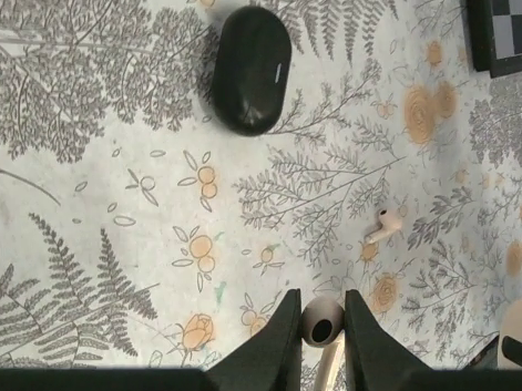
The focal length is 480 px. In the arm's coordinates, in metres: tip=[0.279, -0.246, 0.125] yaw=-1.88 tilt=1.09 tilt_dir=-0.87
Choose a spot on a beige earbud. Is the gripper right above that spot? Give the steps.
Beige earbud: at (391, 224)
Spot straight below the gripper: (158, 269)
Error right in the picture ≈ 0.168 m
Error up in the picture ≈ 0.022 m
Picture right, in the arm's axes = (cos(yaw), sin(yaw)) = (cos(-1.88), sin(-1.88)) = (-0.304, -0.953)
Picture up, in the arm's axes = (-sin(yaw), cos(yaw)) = (0.953, -0.304)
Move = error right × picture right + error up × picture up = 0.168 × (-0.304, -0.953) + 0.022 × (0.953, -0.304) = (-0.030, -0.167) m
Target = tip + move = (0.279, -0.246) + (-0.030, -0.167) = (0.249, -0.413) m
Distance to move = √((-0.030)² + (-0.167)²) = 0.170 m
Lined up (within 0.02 m)? 0.170 ≥ 0.02, so no
